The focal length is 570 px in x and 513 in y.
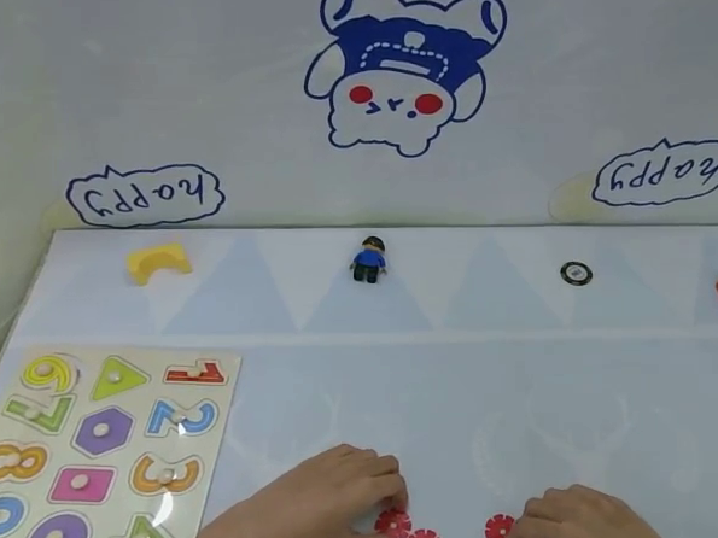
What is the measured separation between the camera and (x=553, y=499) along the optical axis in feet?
1.482

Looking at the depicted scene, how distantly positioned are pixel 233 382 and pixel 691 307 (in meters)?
0.531

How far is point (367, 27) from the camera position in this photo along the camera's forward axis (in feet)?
1.821

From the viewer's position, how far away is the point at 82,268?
703 millimetres

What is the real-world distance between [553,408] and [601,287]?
19.0 cm

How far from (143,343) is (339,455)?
27.6 centimetres

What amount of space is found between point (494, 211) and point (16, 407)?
0.573m

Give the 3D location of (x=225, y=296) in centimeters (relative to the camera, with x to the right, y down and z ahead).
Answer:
(-15.2, 3.7, 67.9)

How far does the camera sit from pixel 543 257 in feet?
2.275

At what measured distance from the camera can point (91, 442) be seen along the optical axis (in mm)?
561

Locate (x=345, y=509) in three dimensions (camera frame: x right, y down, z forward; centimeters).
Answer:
(-1.1, 20.5, 42.5)

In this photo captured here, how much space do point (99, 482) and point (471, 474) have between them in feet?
1.122

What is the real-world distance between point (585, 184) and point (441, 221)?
0.189m

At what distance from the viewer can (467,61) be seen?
580mm

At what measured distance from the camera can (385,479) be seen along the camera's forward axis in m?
0.459

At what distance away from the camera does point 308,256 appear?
708 millimetres

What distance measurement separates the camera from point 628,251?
27.48 inches

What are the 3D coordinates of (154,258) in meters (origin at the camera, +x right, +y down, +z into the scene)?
(-0.228, -0.012, 0.678)

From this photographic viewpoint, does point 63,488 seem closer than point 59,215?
Yes
